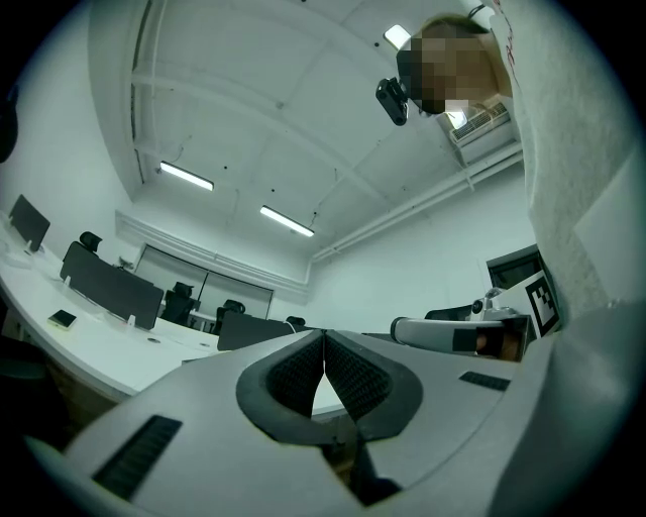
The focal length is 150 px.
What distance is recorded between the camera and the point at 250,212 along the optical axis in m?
3.52

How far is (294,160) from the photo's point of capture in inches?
92.40

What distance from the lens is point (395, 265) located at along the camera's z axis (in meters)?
2.55

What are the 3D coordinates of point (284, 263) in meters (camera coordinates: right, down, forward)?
(-1.108, 0.167, 4.285)

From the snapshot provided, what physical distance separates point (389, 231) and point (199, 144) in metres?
4.07

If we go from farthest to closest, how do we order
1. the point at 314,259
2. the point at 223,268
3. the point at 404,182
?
the point at 314,259 > the point at 223,268 > the point at 404,182

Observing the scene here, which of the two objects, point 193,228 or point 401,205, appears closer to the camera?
point 401,205

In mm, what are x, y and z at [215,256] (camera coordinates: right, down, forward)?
(-2340, -5, 2931)

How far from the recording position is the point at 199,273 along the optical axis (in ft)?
10.21

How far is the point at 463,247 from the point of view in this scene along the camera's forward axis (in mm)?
1690

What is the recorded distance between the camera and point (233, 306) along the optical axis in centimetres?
247.0

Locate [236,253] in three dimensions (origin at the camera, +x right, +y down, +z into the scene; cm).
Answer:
(-218.1, -8.3, 356.6)

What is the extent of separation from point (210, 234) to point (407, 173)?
4437mm

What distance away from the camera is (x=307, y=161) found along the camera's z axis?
7.696ft

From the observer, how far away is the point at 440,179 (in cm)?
215.7

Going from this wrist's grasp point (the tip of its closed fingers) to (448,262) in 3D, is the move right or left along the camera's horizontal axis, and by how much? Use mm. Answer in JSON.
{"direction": "right", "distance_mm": 1789}

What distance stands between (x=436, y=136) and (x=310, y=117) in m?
1.86

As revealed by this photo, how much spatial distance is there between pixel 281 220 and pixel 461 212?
3155 millimetres

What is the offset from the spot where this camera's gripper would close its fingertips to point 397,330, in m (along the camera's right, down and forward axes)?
(0.062, 0.016, 0.018)

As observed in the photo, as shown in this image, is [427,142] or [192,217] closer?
[427,142]

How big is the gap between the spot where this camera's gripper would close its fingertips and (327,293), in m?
3.69

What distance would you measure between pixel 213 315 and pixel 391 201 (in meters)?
4.76

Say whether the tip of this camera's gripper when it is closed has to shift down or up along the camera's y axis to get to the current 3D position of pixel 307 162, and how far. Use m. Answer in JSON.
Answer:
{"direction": "up", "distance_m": 1.688}

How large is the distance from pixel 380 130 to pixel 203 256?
13.870 ft

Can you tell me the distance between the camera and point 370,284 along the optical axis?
280.3cm

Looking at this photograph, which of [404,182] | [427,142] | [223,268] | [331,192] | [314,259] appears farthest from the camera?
[314,259]

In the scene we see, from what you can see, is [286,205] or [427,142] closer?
[427,142]
